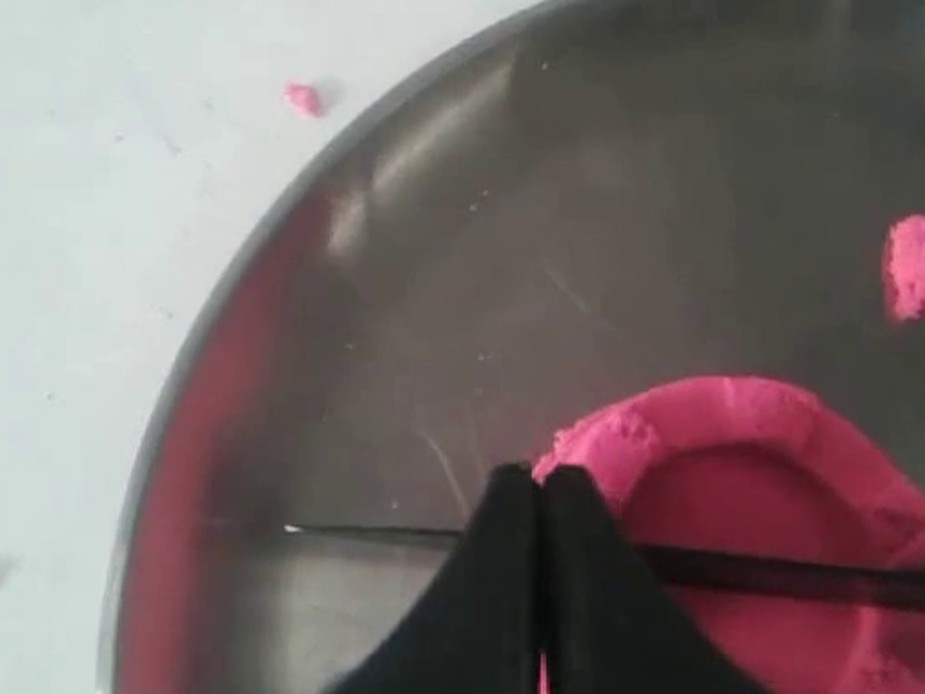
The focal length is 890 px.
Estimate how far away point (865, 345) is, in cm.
18.1
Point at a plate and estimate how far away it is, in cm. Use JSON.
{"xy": [498, 224], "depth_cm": 18.7}
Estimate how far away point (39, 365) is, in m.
0.180
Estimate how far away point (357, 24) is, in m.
0.205
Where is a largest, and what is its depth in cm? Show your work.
Pixel: (918, 266)
Edges: (912, 216), (921, 317)
Apparent size = √((921 − 912)² + (317 − 216)²) = 101 px
True size ≈ 2.2 cm
Distance from the camera = focal length × true size ÷ apparent size = 890 × 2.2 ÷ 101 = 19.4 cm
